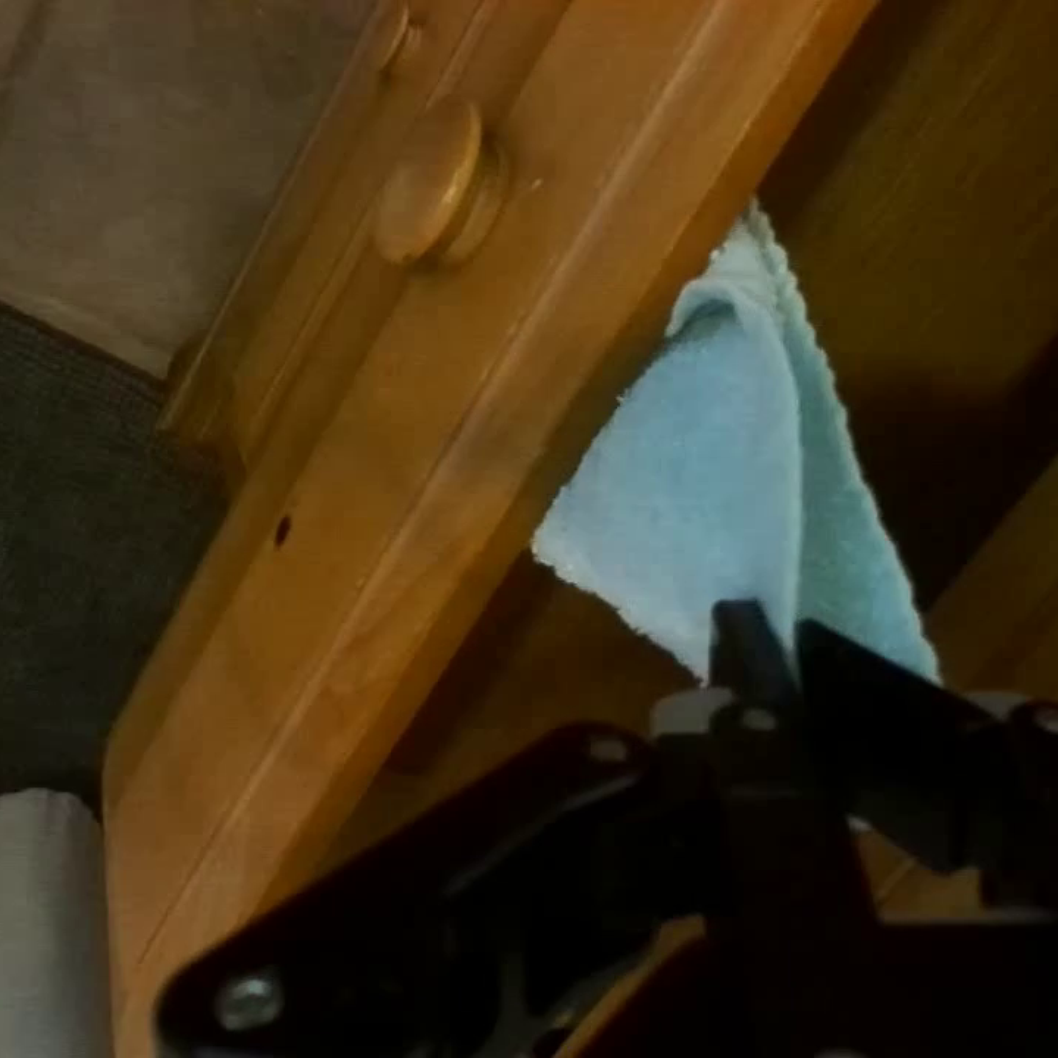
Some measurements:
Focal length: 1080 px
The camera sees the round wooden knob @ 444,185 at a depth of 25.9 cm.
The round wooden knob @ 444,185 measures 2.9 cm across.
